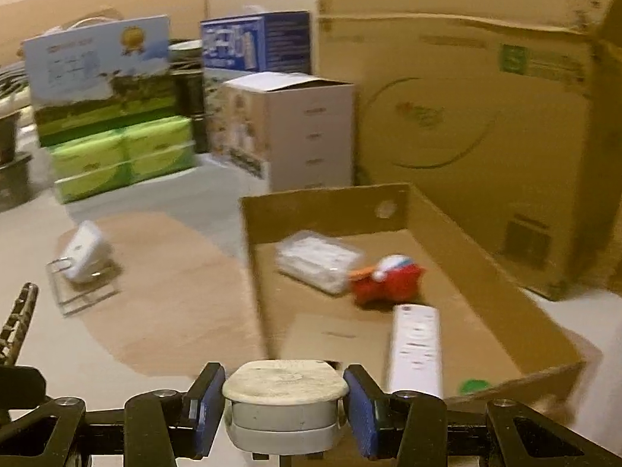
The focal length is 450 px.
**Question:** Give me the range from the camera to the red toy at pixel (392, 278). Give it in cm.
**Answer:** Estimated at 39.5 centimetres.

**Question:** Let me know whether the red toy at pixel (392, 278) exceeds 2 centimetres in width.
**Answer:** yes

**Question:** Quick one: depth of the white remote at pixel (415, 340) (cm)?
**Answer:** 35.3 centimetres.

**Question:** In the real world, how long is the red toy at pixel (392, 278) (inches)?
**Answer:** Estimated 2.6 inches.

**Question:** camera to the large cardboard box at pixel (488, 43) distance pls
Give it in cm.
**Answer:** The camera is 36.4 centimetres from the large cardboard box at pixel (488, 43).

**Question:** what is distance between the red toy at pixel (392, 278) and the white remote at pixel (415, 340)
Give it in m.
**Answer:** It comes to 0.066 metres.

